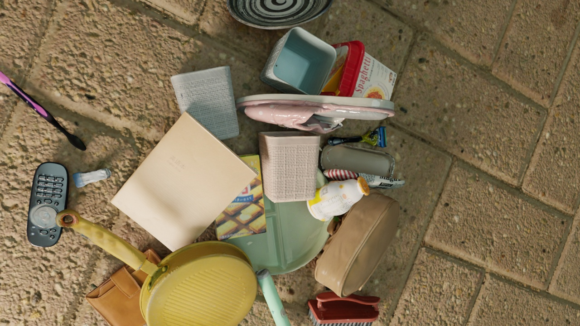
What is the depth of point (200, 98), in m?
0.641
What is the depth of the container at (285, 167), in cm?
71.1
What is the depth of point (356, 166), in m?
0.752
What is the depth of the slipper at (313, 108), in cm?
67.4
